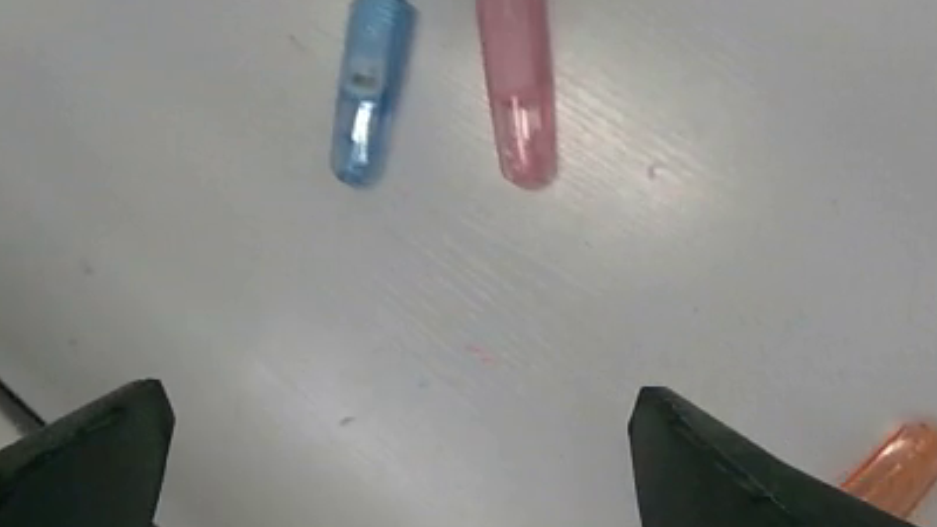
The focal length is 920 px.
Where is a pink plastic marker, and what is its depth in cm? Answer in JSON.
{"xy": [511, 8], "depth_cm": 38.3}
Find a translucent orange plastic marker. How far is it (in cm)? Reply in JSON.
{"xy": [903, 471], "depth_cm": 33.4}
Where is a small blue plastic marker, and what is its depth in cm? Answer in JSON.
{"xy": [380, 19], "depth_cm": 40.0}
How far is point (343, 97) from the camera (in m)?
0.41
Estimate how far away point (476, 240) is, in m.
0.40
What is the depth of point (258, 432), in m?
0.44
